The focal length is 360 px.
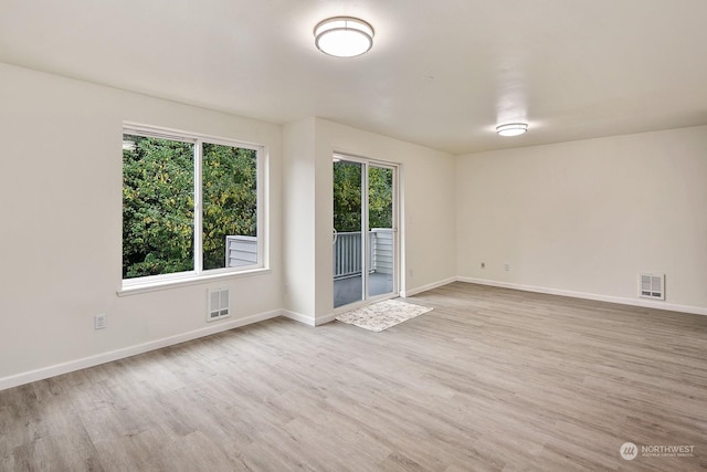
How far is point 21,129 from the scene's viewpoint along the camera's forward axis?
2.74 metres

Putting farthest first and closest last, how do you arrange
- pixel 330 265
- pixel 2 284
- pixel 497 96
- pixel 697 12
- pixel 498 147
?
pixel 498 147, pixel 330 265, pixel 497 96, pixel 2 284, pixel 697 12

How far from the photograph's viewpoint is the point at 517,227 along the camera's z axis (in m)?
6.16

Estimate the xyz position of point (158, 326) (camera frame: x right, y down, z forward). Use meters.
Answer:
(-1.91, 0.89, 3.50)

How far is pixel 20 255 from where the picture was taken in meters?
2.75

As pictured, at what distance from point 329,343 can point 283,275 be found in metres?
1.29

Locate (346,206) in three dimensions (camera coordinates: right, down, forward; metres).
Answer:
(-0.10, -0.40, 4.80)

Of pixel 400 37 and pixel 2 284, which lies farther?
pixel 2 284

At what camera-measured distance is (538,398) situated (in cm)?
255

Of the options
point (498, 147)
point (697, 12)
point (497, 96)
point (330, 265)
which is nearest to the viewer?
point (697, 12)

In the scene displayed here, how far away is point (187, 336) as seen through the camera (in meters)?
3.71

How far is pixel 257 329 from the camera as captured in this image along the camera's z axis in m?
4.05

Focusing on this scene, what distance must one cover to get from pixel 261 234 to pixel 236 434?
2.66 m

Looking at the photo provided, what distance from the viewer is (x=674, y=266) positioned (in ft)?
15.6

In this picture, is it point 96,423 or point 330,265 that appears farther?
point 330,265

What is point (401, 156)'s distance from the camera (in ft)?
18.0

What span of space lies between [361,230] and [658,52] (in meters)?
3.47

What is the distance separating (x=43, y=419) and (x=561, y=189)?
6.54 m

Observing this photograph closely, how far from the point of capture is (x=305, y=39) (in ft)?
7.56

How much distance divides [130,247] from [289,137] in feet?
7.06

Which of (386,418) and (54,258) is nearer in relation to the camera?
(386,418)

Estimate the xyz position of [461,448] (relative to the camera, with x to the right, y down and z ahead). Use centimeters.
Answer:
(61, 120, 203)

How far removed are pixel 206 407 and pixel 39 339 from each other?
157 cm
